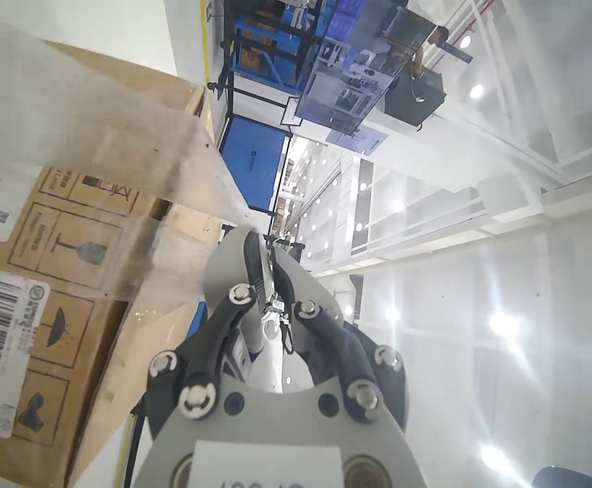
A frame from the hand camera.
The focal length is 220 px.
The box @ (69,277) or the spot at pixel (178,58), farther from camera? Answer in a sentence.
When the box @ (69,277) and the spot at pixel (178,58) are compared by camera distance, the farther is the spot at pixel (178,58).
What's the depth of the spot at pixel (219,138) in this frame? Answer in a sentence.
By my estimate, the spot at pixel (219,138) is 3.41 metres from the camera.
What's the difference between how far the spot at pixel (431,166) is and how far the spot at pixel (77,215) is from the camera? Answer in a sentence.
Relative to the spot at pixel (77,215), the spot at pixel (431,166) is further back by 3.78 metres.
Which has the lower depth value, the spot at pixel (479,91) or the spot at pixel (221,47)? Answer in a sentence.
The nearer to the camera, of the spot at pixel (479,91) and the spot at pixel (221,47), is the spot at pixel (221,47).
